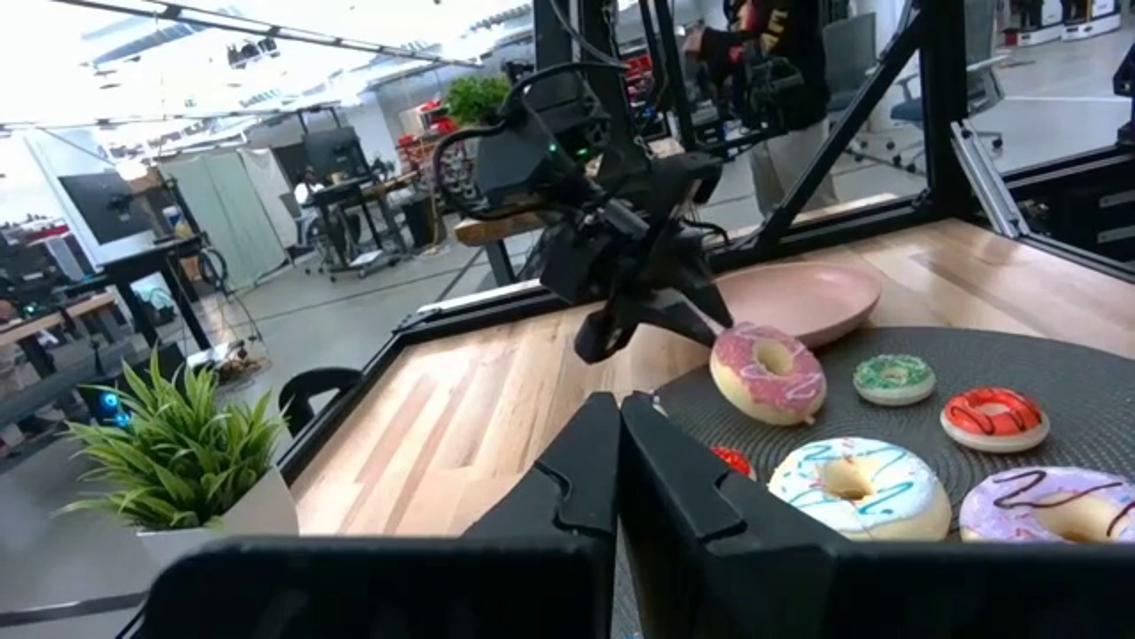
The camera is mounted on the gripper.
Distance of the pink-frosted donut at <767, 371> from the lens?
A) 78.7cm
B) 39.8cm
B) 39.8cm
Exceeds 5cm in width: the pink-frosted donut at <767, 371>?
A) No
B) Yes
B) Yes
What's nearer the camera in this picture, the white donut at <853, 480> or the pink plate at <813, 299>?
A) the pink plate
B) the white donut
B) the white donut
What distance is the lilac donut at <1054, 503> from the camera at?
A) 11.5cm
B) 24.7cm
B) 24.7cm
